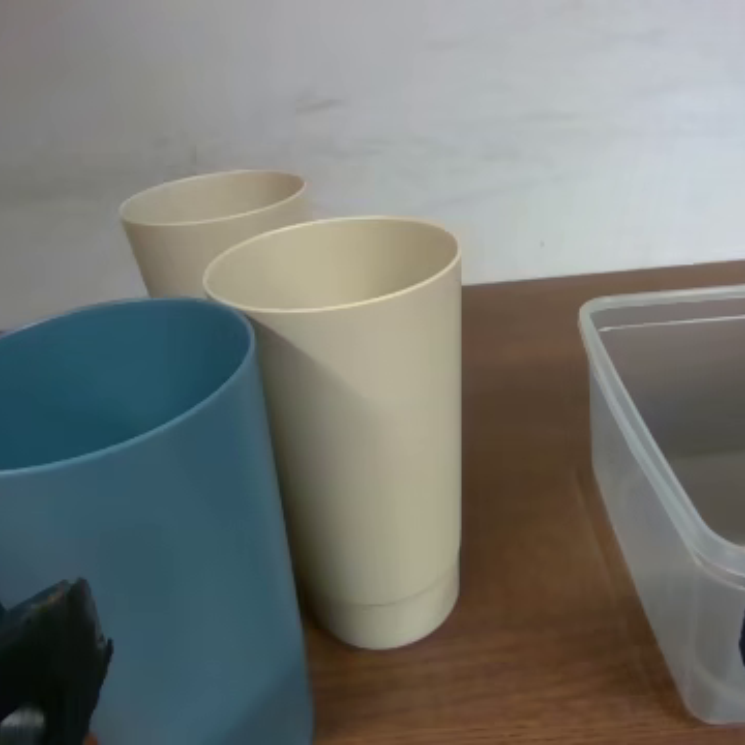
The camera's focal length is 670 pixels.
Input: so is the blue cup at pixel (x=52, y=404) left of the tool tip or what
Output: yes
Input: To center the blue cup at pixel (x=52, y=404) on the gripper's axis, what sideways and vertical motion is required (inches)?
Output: 4.8 to the left, 1.2 down
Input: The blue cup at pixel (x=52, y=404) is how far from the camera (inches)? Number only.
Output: 8.4
